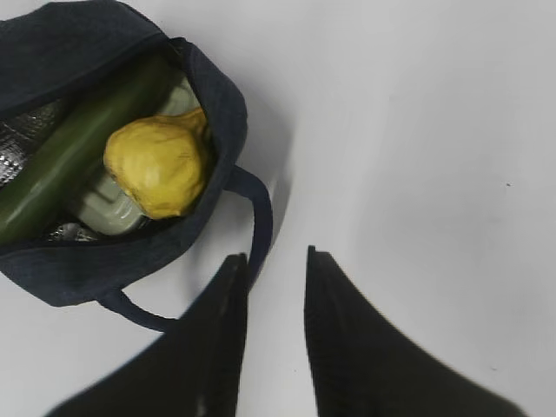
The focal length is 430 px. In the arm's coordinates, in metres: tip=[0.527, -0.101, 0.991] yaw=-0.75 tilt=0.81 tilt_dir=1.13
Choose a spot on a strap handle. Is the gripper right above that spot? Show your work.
Strap handle: pixel (260, 218)
Going straight down, the gripper lands at: (358, 318)
Offset right in the picture ≈ -0.069 m
Offset up in the picture ≈ 0.075 m
Picture right, in the arm's axes = (cos(yaw), sin(yaw)) = (cos(-0.75), sin(-0.75)) = (0.732, -0.682)
Picture up, in the arm's axes = (-sin(yaw), cos(yaw)) = (0.682, 0.732)
Move = offset right * picture right + offset up * picture up = -0.069 * (0.732, -0.682) + 0.075 * (0.682, 0.732) = (0.001, 0.102) m
Goal = tip + move = (0.527, -0.101) + (0.001, 0.102) = (0.528, 0.001) m
Length of the move = sqrt(0.001^2 + 0.102^2) = 0.102 m
Lined up (within 0.02 m)? 0.102 >= 0.02, so no
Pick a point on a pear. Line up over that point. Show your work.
Pear: pixel (161, 165)
Going straight down, the gripper lands at: (358, 318)
Offset right in the picture ≈ -0.098 m
Offset up in the picture ≈ 0.085 m
Picture right, in the arm's axes = (cos(yaw), sin(yaw)) = (cos(-0.75), sin(-0.75)) = (0.732, -0.682)
Picture up, in the arm's axes = (-sin(yaw), cos(yaw)) = (0.682, 0.732)
Move = offset right * picture right + offset up * picture up = -0.098 * (0.732, -0.682) + 0.085 * (0.682, 0.732) = (-0.014, 0.129) m
Goal = tip + move = (0.527, -0.101) + (-0.014, 0.129) = (0.513, 0.028) m
Length of the move = sqrt((-0.014)^2 + 0.129^2) = 0.130 m
Lined up before the move (within 0.02 m)? 0.130 >= 0.02, so no
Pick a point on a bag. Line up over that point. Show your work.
Bag: pixel (78, 34)
Going straight down, the gripper lands at: (358, 318)
Offset right in the picture ≈ -0.153 m
Offset up in the picture ≈ 0.175 m
Picture right, in the arm's axes = (cos(yaw), sin(yaw)) = (cos(-0.75), sin(-0.75)) = (0.732, -0.682)
Picture up, in the arm's axes = (-sin(yaw), cos(yaw)) = (0.682, 0.732)
Move = offset right * picture right + offset up * picture up = -0.153 * (0.732, -0.682) + 0.175 * (0.682, 0.732) = (0.007, 0.232) m
Goal = tip + move = (0.527, -0.101) + (0.007, 0.232) = (0.534, 0.131) m
Length of the move = sqrt(0.007^2 + 0.232^2) = 0.232 m
Lined up before the move (within 0.02 m)? 0.232 >= 0.02, so no
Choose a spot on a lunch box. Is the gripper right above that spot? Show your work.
Lunch box: pixel (108, 209)
Going straight down, the gripper lands at: (358, 318)
Offset right in the picture ≈ -0.171 m
Offset up in the picture ≈ 0.078 m
Picture right, in the arm's axes = (cos(yaw), sin(yaw)) = (cos(-0.75), sin(-0.75)) = (0.732, -0.682)
Picture up, in the arm's axes = (-sin(yaw), cos(yaw)) = (0.682, 0.732)
Move = offset right * picture right + offset up * picture up = -0.171 * (0.732, -0.682) + 0.078 * (0.682, 0.732) = (-0.072, 0.174) m
Goal = tip + move = (0.527, -0.101) + (-0.072, 0.174) = (0.455, 0.073) m
Length of the move = sqrt((-0.072)^2 + 0.174^2) = 0.188 m
Lined up (within 0.02 m)? 0.188 >= 0.02, so no
